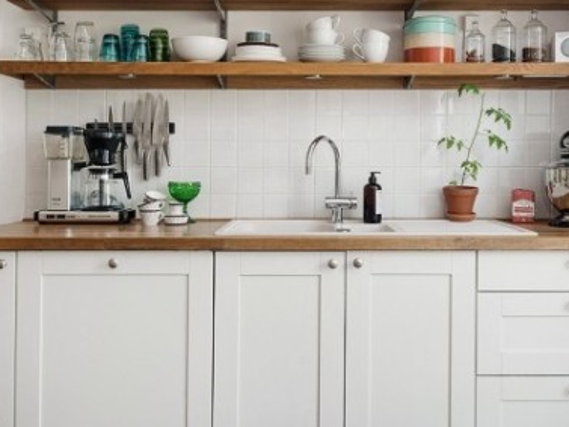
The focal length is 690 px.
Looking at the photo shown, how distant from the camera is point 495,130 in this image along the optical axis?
8.96 ft

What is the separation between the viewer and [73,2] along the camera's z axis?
264 centimetres

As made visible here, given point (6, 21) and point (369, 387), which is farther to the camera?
point (6, 21)

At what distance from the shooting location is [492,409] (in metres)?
2.12

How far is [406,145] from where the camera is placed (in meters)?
2.75

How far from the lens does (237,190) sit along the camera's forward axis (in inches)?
109

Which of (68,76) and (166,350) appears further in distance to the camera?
(68,76)

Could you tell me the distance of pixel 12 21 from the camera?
109 inches

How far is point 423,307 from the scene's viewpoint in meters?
2.10

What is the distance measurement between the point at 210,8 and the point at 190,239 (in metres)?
1.09

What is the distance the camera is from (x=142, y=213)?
2.45 metres

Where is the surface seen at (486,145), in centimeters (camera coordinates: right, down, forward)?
(82, -28, 273)

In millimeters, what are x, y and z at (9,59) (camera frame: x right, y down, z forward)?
(-1073, -605, 2731)

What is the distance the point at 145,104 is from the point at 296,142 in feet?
2.02

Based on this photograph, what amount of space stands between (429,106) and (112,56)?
4.10ft

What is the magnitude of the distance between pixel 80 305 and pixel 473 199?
1456mm

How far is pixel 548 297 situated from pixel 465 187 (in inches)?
24.3

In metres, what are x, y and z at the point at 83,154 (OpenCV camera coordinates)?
(-0.78, -0.23, 2.72)

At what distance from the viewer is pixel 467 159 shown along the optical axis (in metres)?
2.72

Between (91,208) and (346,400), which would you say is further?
(91,208)

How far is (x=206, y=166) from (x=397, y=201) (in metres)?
0.79
